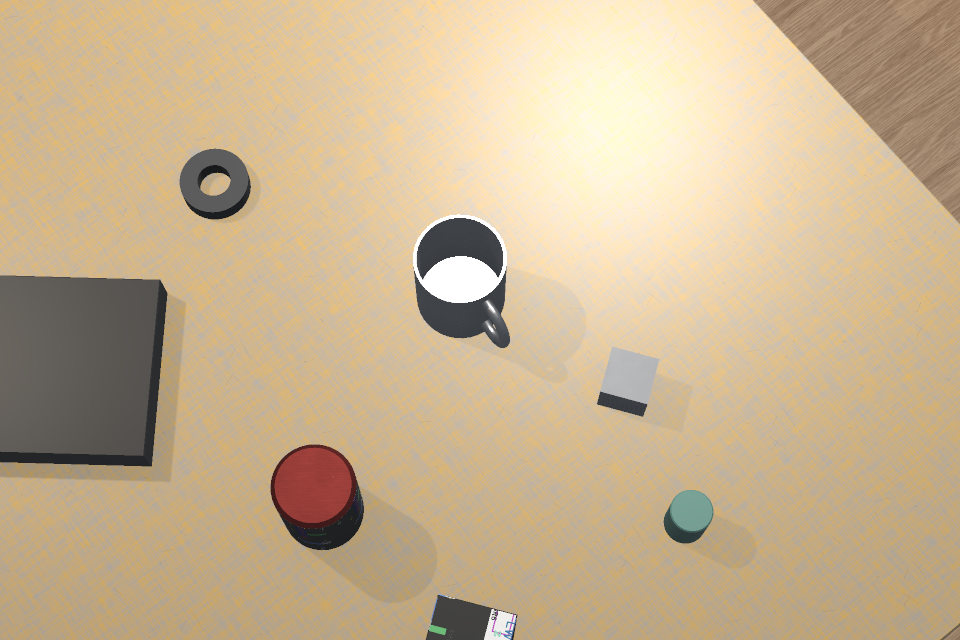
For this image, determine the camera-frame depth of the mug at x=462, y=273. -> 1.62 meters
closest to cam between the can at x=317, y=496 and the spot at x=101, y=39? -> the can at x=317, y=496
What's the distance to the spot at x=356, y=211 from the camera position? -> 1.64 meters
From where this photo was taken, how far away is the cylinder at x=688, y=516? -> 1.50 meters
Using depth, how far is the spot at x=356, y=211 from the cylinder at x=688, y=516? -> 0.44 meters
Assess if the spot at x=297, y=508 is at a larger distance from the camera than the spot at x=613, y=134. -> no
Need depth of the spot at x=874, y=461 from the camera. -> 1.57 meters
